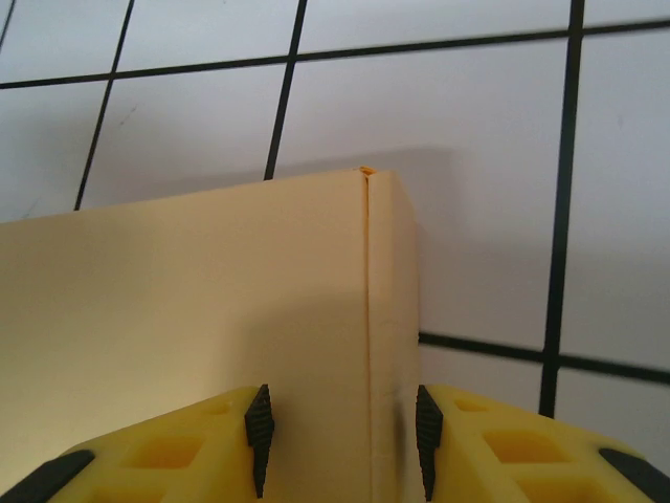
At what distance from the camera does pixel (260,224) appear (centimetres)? 10.8
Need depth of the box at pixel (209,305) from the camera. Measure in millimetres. 109
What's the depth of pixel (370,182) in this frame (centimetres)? 9.8
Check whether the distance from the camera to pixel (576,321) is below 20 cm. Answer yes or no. Yes
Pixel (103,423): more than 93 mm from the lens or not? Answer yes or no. Yes
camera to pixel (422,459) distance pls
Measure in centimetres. 8.9
